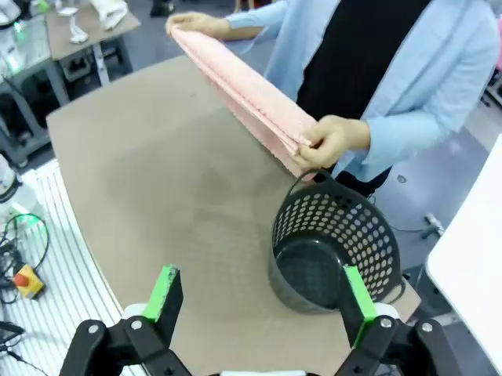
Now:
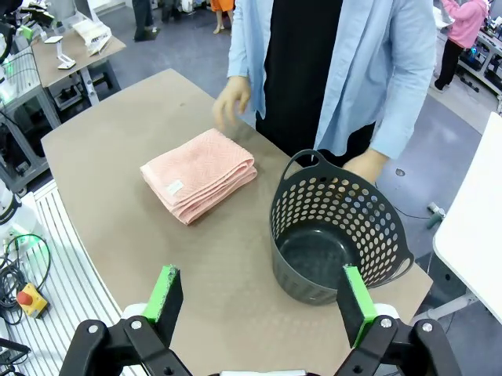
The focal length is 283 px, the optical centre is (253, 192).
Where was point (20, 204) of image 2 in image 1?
[21, 184]
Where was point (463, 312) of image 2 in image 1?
[447, 330]
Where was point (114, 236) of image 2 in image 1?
[115, 227]
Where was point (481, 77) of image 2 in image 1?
[493, 93]
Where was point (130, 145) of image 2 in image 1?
[137, 133]
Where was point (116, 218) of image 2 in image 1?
[118, 208]
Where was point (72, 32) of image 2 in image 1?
[87, 4]
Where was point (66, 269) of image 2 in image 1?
[64, 253]
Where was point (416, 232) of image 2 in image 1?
[409, 241]
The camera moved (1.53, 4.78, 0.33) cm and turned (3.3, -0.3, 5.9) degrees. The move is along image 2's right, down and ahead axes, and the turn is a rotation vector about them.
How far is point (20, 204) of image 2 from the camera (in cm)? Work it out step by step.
Same point in image 1: (21, 184)
Lens distortion: too large to triangulate
Depth ≈ 69.4 cm
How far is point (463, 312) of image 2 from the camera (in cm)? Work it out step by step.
Same point in image 1: (447, 330)
Lens distortion: too large to triangulate
Depth ≈ 131.9 cm
